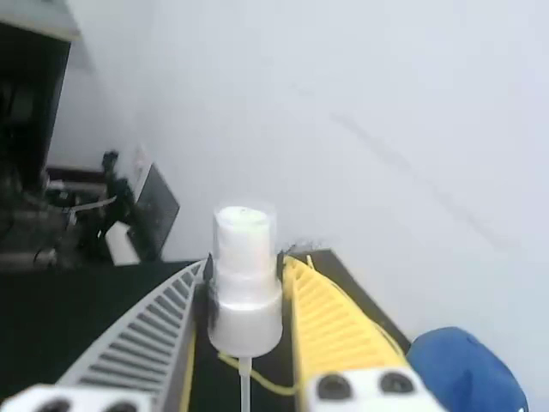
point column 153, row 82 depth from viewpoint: 160 centimetres.
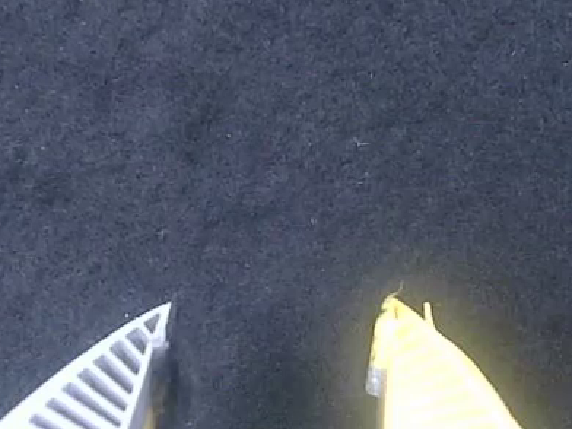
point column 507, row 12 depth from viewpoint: 21 centimetres.
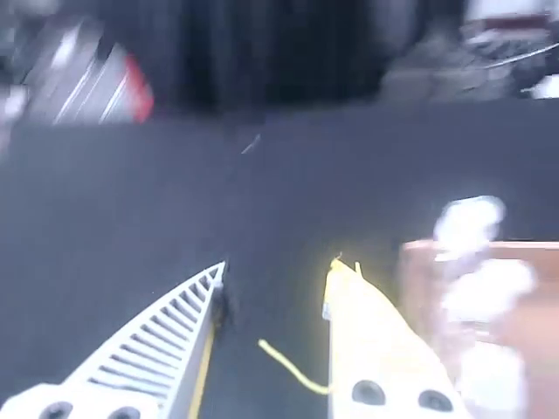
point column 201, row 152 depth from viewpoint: 47 centimetres.
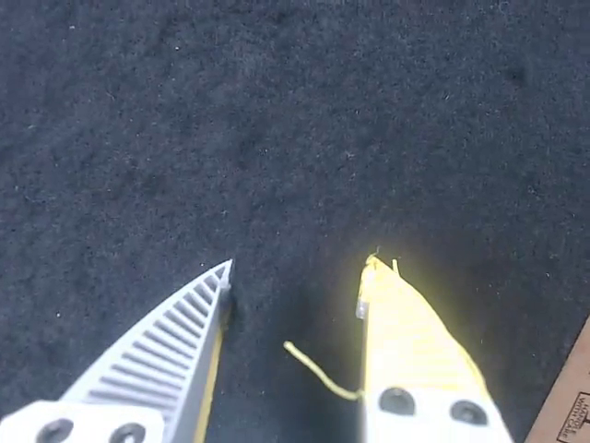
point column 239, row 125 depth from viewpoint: 18 centimetres.
